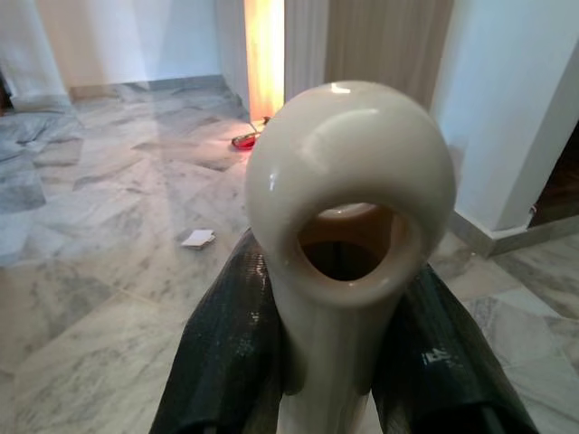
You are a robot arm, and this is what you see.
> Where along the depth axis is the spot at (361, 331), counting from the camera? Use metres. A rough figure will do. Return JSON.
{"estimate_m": 0.06}
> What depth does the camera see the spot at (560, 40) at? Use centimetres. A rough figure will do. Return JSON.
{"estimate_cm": 93}
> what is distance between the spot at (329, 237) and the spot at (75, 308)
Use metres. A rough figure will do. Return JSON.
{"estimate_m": 1.19}
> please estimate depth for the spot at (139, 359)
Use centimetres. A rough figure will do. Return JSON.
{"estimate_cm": 93}
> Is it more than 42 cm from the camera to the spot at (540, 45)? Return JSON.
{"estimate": true}
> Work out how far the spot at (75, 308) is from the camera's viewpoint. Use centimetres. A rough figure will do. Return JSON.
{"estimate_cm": 105}
